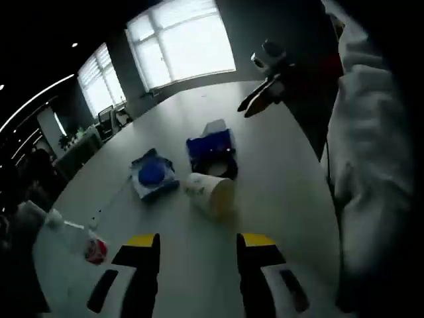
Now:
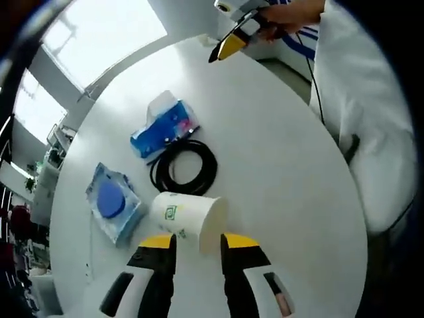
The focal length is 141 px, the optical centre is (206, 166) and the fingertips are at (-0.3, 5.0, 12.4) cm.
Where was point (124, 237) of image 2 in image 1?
[152, 195]
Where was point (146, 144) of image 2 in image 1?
[196, 148]
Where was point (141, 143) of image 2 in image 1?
[193, 146]
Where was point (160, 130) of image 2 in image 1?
[209, 143]
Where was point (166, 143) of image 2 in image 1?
[210, 152]
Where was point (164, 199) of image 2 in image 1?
[194, 175]
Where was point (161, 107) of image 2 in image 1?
[215, 128]
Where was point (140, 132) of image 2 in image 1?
[195, 138]
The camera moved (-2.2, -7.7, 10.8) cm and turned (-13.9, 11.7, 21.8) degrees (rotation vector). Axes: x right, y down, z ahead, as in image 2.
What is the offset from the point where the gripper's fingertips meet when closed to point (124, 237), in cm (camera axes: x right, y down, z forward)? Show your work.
Match in image 1: (152, 195)
Lens distortion: too large to triangulate
Estimated depth ≈ 23.4 cm
Right of the camera ≈ -17.6 cm
Down from the camera ≈ 15.1 cm
From the fingertips = (right, down, depth) - fingertips = (-17.6, 15.1, 23.4) - (-0.3, 5.0, 12.4) = (-17.3, 10.1, 11.0) cm
Between the fingers? no
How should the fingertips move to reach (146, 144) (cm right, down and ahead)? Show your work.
Match in image 1: (196, 148)
Lens distortion: small
With the camera's turn undone = (196, 148) rotated by (13.9, -11.7, -21.8) degrees = (152, 122)
Shift in y = 122 - 144 = -22 px
Pixels from centre = 122 - 166 = -44 px
Depth = (focal length * move down - pixels from centre * move ahead) / shift = (141 * (-7.7) - (-44) * 10.8) / (-22) = (-1085.7 - (-475.2)) / (-22) = -610.5 / (-22) = 27.8 cm
Right of the camera ≈ -12.8 cm
Down from the camera ≈ -4.8 cm
From the fingertips = (right, down, depth) - fingertips = (-12.8, -4.8, 27.8) - (-0.3, 5.0, 12.4) = (-12.5, -9.8, 15.4) cm
Between the fingers? no
